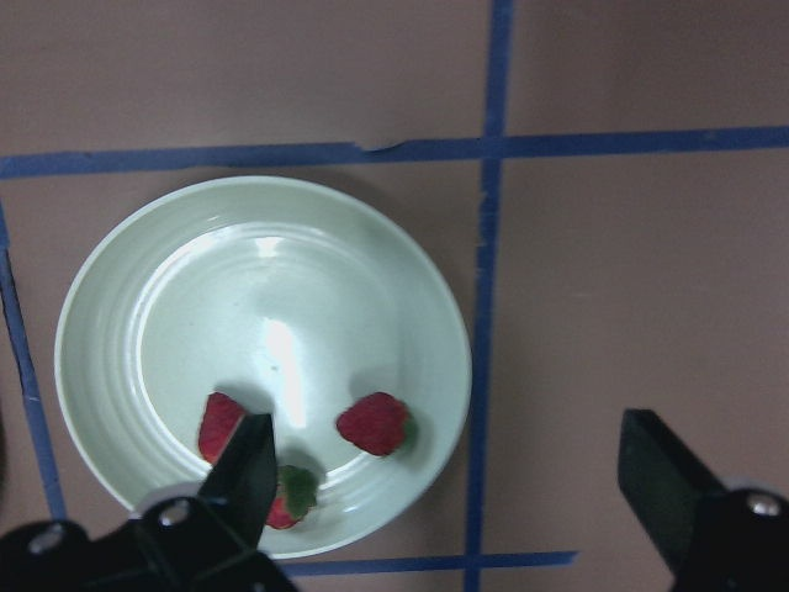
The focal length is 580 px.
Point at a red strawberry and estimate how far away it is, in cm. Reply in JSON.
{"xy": [374, 424], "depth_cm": 27.8}
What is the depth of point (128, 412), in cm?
28.7
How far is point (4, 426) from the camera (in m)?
0.30
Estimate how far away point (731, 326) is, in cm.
28.5
